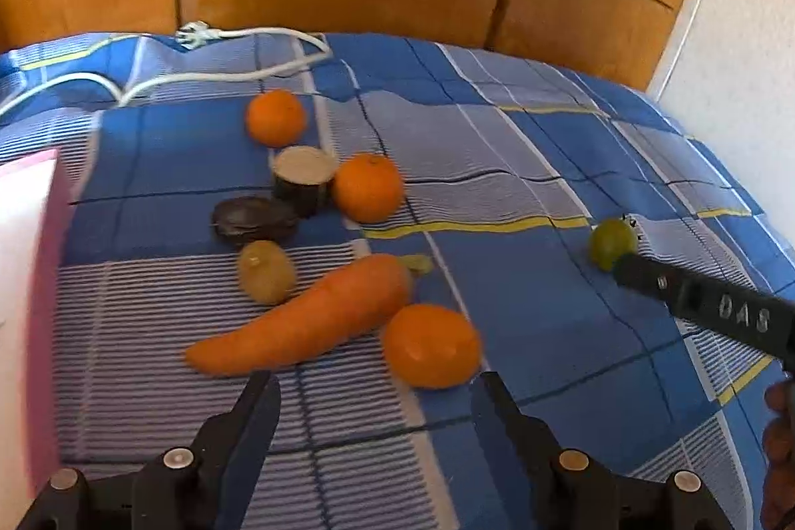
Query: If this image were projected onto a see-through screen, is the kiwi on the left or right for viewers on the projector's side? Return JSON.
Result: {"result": "left"}
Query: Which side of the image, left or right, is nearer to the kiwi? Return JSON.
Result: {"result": "left"}
